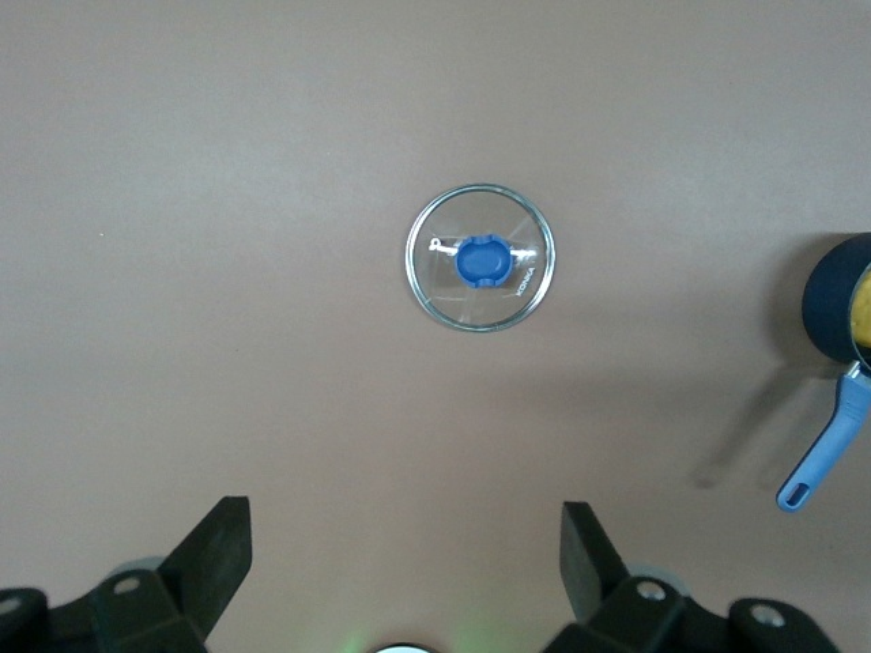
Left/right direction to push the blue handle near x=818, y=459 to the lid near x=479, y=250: left.
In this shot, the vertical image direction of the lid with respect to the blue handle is up.
